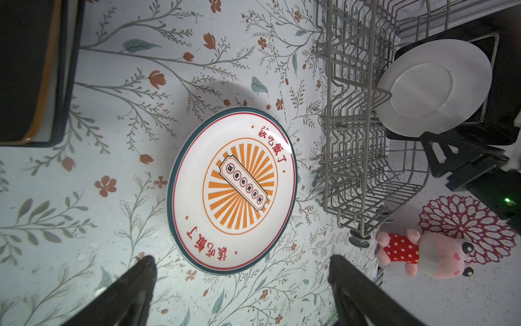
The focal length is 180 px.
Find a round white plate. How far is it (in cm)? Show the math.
Pixel: (437, 80)
Opposite edges: (413, 48), (452, 127)
Apparent size = √((452 − 413)² + (127 − 48)²) = 88 px
Physical size ≈ 15.9 cm
Distance = focal length × physical size / apparent size = 180 × 15.9 / 88 = 32.5 cm
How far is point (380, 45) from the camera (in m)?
0.425
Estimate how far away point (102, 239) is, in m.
0.162
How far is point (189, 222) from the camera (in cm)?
17.9
